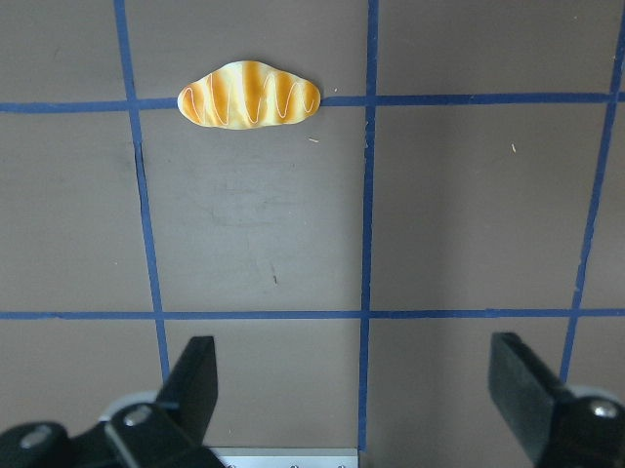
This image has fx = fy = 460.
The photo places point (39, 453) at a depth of 0.086 m.
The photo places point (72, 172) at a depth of 0.440 m.
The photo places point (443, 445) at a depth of 0.540 m.
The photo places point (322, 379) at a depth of 0.509 m.
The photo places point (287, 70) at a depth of 0.443 m.
